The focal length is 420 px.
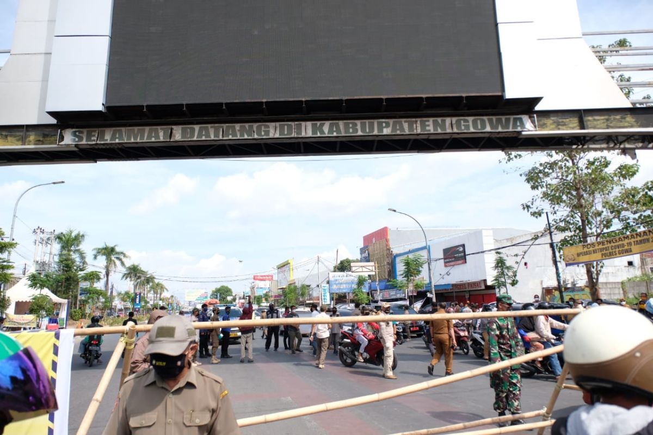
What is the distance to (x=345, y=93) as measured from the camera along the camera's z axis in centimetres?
943

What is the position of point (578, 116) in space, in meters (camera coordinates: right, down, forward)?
(6.17, -2.48, 10.30)

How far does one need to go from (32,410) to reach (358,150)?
10.3 m

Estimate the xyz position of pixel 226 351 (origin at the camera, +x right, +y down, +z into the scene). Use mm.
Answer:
(-3281, 4408, 13820)

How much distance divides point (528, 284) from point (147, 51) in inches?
1448

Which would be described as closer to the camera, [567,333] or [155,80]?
[567,333]

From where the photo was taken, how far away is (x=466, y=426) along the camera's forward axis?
4.14 m

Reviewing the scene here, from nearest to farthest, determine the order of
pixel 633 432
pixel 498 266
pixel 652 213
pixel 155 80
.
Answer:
pixel 633 432 < pixel 155 80 < pixel 652 213 < pixel 498 266

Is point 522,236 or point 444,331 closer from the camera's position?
point 444,331

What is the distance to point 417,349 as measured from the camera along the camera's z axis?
50.9 ft

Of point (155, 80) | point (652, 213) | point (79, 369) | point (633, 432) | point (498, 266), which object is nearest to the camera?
point (633, 432)

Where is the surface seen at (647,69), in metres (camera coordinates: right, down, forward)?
(8.21, -3.79, 10.74)

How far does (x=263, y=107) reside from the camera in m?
9.69

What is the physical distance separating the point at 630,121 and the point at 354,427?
9711 millimetres

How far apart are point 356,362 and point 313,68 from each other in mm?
8168

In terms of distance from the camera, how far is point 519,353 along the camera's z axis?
6395mm

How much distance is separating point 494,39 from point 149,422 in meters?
10.3

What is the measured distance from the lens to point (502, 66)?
31.2 feet

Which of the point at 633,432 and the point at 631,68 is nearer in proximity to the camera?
the point at 633,432

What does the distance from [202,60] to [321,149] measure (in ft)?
12.0

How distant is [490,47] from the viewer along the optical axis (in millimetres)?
9609

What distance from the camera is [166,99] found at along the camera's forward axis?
9281mm

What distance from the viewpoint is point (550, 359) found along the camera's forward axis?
9289 mm
